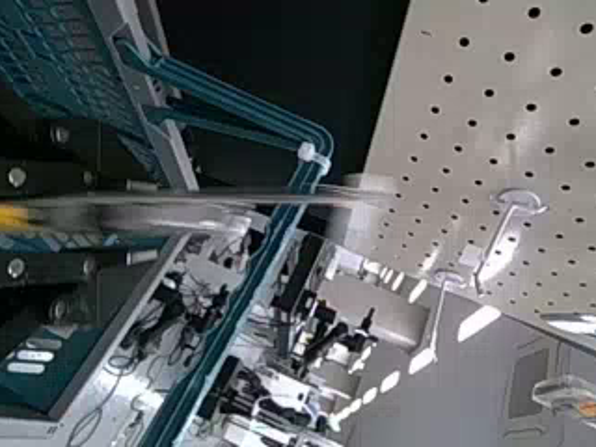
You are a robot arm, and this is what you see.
For point (541, 140) and point (328, 332), which is farther from the camera?
=> point (328, 332)
For point (485, 408) and point (315, 94), which is farther from the camera?
=> point (485, 408)
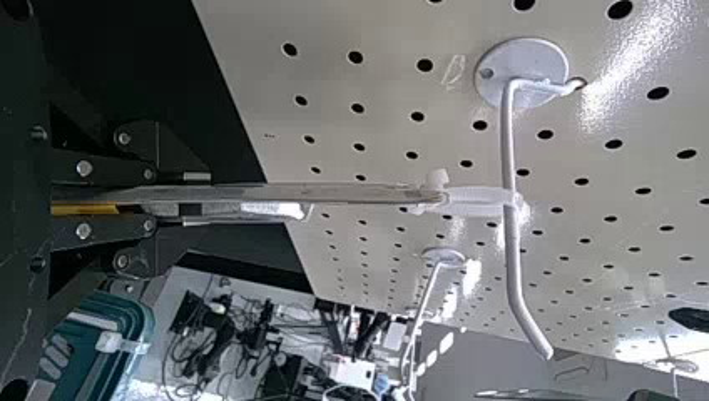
For point (576, 117) and point (418, 221), which is farther from the camera?
=> point (418, 221)
For point (306, 371) and point (355, 30), which is farther from the camera?
=> point (306, 371)
